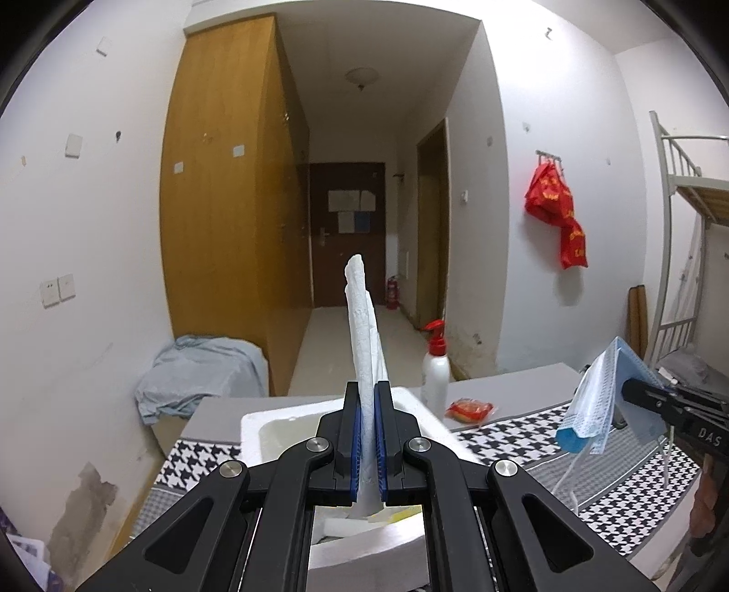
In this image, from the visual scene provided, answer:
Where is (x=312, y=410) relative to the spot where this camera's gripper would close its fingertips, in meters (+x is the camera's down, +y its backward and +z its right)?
(0.059, -0.136, -0.054)

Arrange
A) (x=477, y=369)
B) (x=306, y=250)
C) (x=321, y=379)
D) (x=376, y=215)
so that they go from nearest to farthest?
(x=477, y=369), (x=321, y=379), (x=306, y=250), (x=376, y=215)

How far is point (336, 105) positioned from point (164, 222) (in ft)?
7.958

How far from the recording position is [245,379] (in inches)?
47.38

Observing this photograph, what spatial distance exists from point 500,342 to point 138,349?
188.5 cm

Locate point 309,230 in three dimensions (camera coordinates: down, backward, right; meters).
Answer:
(-1.181, -3.661, -0.780)

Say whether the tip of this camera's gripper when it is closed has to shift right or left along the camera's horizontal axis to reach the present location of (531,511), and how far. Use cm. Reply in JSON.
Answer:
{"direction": "right", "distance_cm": 4.1}

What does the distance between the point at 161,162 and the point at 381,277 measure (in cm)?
321.1

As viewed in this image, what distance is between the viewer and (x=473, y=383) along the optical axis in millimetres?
599

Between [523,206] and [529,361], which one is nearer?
[523,206]

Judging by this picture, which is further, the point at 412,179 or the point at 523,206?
the point at 412,179

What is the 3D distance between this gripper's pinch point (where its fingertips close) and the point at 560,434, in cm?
13.1

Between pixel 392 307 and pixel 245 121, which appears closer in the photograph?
pixel 245 121

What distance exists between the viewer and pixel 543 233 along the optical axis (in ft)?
4.209

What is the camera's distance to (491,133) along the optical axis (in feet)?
4.072

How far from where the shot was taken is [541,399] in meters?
0.506

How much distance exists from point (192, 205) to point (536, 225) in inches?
71.87

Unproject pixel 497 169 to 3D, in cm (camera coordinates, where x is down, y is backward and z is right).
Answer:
(-81.6, -127.1, 72.3)

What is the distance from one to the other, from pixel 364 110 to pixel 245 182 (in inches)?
95.14

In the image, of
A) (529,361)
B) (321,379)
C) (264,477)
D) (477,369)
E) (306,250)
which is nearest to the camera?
(264,477)

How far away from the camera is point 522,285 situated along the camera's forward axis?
1360mm

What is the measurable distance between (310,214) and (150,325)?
2897 millimetres

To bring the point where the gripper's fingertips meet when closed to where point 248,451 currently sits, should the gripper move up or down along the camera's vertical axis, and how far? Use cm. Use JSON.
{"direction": "down", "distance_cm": 7.8}

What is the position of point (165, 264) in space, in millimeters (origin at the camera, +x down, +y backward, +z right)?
(-287, -1234, -1103)

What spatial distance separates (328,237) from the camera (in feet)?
12.231

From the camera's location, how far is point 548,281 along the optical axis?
4.487 ft

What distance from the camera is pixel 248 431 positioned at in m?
0.227
